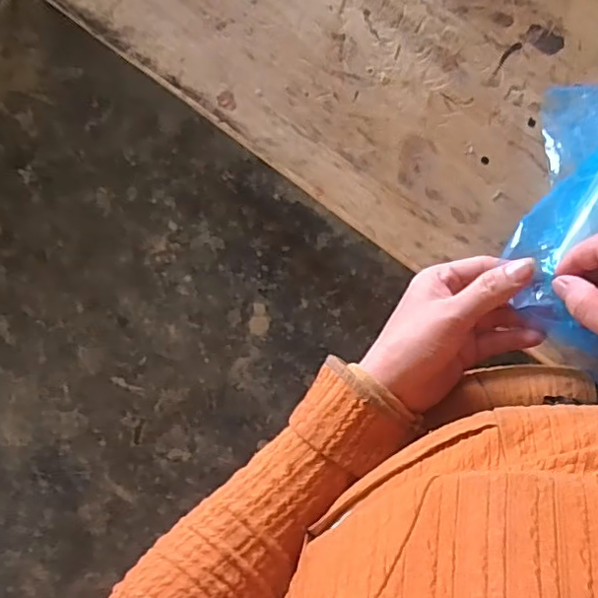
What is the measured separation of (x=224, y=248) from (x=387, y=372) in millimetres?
1032

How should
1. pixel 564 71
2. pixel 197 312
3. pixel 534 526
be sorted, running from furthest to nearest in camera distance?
pixel 197 312 → pixel 564 71 → pixel 534 526

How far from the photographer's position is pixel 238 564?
0.32m

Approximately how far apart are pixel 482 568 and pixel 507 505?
2.5 centimetres

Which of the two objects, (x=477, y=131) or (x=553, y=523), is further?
(x=477, y=131)

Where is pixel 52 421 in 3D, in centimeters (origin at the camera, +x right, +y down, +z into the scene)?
(-54.2, 28.6, 143.0)

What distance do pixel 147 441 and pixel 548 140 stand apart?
3.957 feet

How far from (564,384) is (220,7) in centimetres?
37.1

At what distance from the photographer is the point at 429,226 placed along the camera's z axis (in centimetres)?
44.3

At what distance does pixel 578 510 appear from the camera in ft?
0.55

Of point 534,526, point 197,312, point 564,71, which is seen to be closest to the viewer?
point 534,526

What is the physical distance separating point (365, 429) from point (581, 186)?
0.21 m

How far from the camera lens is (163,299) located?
1.37 meters

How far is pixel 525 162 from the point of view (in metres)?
0.43

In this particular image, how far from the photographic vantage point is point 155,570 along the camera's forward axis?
1.072 ft

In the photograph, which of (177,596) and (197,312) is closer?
(177,596)

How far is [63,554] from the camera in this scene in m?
1.48

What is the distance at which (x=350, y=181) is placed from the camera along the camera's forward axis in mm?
456

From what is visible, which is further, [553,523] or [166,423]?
[166,423]

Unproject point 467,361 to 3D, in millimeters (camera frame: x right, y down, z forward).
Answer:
(116, 43, 383)

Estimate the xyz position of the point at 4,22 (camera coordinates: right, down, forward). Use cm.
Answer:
(-59.4, -56.8, 142.3)

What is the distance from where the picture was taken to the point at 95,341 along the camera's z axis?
1.43 metres

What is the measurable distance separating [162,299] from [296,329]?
29.9 cm
